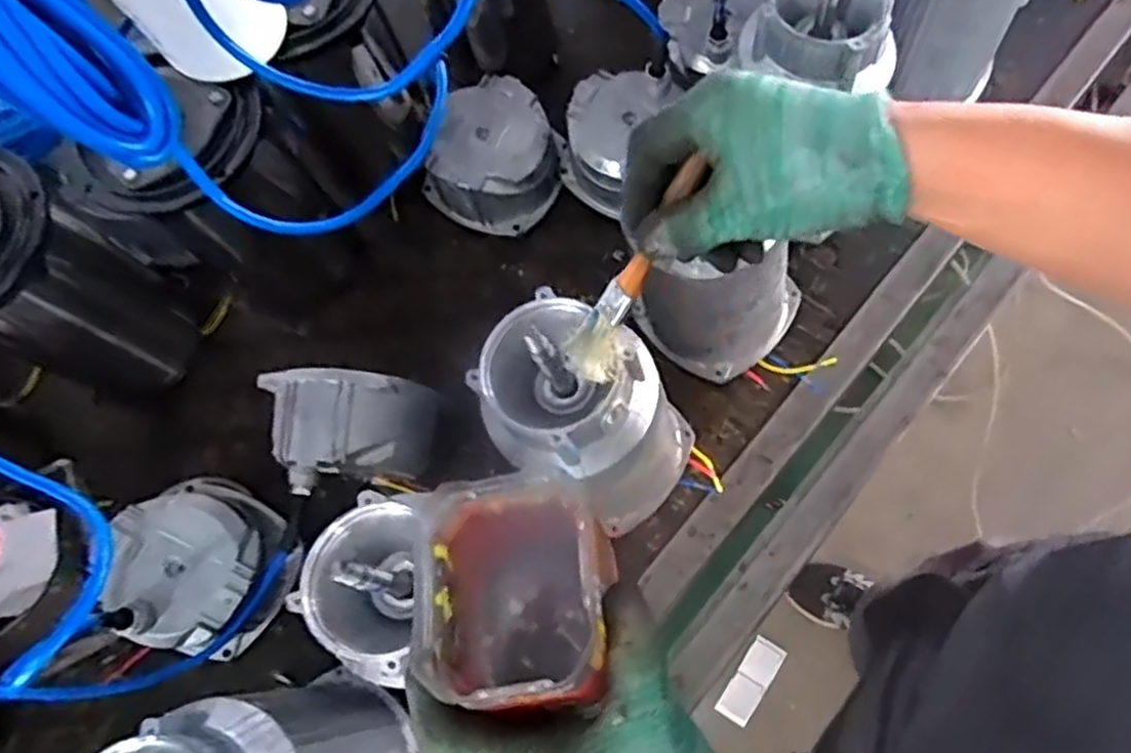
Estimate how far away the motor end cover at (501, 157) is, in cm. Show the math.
Endpoints: (495, 76), (497, 237)
Physical span ≈ 15.5 cm
Span in the image = √((497 - 495)² + (237 - 76)²) = 161 px
Focal length ≈ 750 px
Distance = focal length · physical span / span in the image = 750 · 15.5 / 161 = 72.2 cm
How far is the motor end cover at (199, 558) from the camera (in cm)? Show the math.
Endpoints: (111, 569), (298, 569)
Physical span ≈ 15.2 cm
Span in the image = 298 - 111 = 187 px
Distance = focal length · physical span / span in the image = 750 · 15.2 / 187 = 61.0 cm
